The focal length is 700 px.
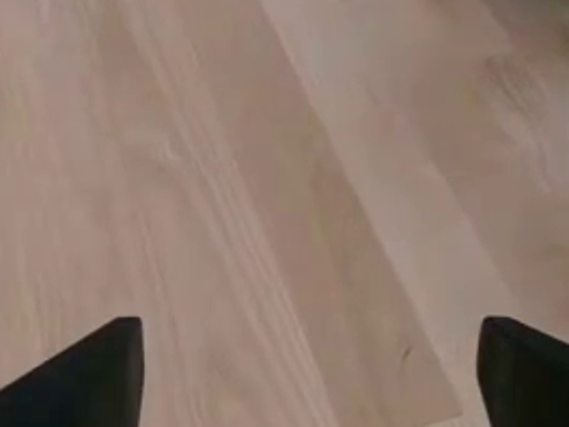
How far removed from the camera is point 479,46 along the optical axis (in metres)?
0.401

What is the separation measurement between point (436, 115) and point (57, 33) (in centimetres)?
19.2

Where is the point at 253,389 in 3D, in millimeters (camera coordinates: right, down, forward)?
(-11, 62, 245)

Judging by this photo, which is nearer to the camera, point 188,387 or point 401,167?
point 188,387

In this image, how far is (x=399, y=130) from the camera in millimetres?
344

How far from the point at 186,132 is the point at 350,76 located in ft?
0.317

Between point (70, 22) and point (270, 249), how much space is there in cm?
15.9

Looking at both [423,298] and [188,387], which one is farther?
[423,298]

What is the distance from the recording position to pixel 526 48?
1.342ft

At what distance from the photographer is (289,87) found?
0.346 metres

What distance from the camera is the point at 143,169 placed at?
0.295 metres

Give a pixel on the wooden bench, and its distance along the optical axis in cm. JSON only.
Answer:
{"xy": [89, 156], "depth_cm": 29.3}

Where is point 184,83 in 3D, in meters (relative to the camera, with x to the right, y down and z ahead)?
(-0.048, -0.062, 0.333)

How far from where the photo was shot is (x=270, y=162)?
31.3 cm

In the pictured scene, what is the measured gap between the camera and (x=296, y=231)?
292 mm

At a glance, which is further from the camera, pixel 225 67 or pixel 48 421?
pixel 225 67

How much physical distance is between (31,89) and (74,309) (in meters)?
0.115

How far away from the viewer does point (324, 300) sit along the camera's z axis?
10.78 inches
